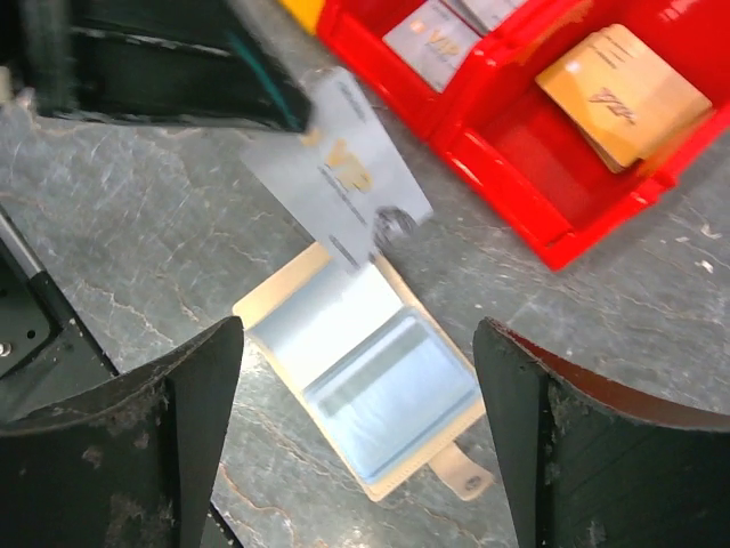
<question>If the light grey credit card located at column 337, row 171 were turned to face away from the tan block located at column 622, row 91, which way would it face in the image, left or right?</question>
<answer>left</answer>
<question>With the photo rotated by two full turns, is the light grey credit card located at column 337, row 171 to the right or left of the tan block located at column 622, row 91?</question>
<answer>left</answer>
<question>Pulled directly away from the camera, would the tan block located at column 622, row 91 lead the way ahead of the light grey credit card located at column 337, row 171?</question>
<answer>yes</answer>
